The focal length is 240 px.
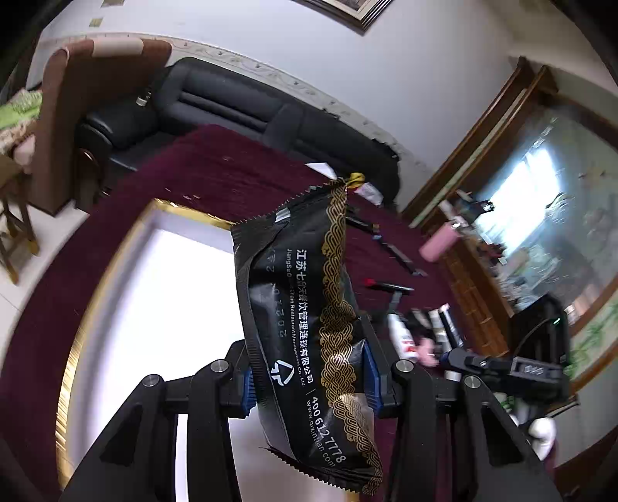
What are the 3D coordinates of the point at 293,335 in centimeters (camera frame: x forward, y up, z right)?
(9.1, -2.9, -0.6)

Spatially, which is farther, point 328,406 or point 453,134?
point 453,134

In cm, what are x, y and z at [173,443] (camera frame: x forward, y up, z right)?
(5.2, -6.1, -4.6)

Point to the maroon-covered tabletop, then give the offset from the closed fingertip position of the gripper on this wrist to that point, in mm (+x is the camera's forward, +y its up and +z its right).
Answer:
(216, 173), offset (273, 201, -176)

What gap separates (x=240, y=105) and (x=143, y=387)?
59.14 inches

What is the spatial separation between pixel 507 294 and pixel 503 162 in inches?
39.57

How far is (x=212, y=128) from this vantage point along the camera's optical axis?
532 mm

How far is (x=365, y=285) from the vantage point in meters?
0.428

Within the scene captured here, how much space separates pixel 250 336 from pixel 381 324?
0.316 m

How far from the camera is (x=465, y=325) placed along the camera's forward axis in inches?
22.78

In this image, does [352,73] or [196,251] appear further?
[352,73]

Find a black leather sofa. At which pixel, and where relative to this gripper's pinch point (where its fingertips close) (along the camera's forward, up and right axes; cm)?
(240, 104), offset (100.9, 97.3, -41.6)

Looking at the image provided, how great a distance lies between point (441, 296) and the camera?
0.610 metres

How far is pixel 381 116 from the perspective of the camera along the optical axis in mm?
1484

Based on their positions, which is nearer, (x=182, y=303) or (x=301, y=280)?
(x=301, y=280)

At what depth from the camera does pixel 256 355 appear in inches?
3.48

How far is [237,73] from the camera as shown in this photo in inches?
43.37

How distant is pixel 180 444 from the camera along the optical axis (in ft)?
0.413

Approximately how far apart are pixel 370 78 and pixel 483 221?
4.134ft
